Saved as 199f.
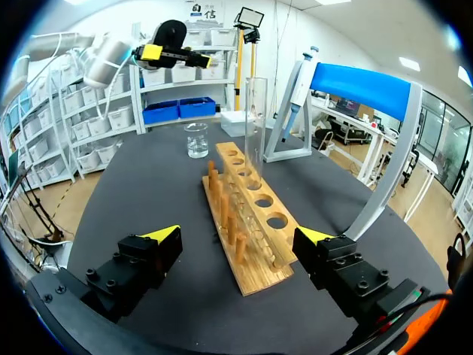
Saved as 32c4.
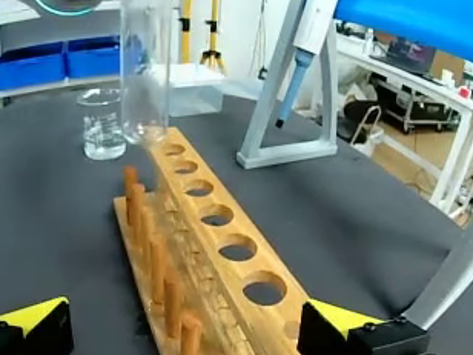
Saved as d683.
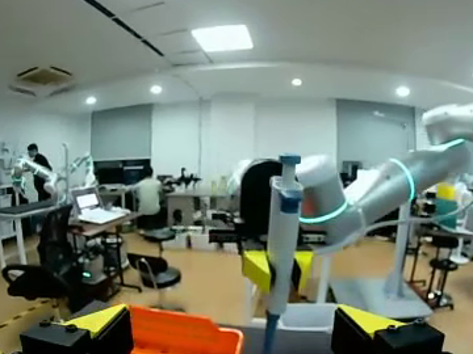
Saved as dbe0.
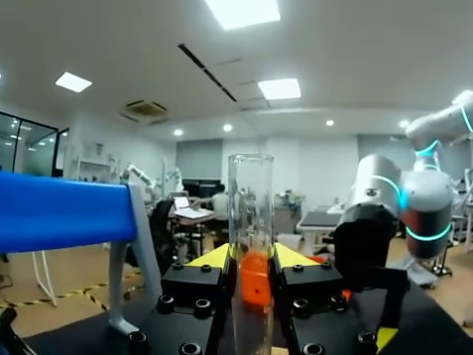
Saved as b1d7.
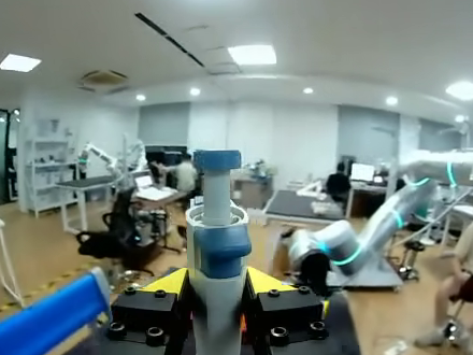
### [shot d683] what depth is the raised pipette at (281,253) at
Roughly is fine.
22 cm

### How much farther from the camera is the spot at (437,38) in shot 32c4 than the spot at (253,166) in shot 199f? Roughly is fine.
3 cm

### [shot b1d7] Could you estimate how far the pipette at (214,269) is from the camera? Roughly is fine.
8 cm

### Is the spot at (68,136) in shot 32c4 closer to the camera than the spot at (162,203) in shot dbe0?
Yes

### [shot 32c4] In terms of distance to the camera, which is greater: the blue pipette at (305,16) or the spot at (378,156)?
The spot at (378,156)

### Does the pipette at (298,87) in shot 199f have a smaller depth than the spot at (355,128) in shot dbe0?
Yes

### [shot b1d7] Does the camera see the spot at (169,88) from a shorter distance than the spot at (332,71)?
No

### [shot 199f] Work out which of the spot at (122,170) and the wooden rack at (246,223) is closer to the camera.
The wooden rack at (246,223)

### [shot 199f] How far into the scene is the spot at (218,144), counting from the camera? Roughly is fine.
29 cm

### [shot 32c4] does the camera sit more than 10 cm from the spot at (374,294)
Yes

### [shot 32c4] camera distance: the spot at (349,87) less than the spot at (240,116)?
No

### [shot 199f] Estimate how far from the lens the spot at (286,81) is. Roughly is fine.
230 cm

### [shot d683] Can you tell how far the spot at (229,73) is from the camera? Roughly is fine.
394 cm

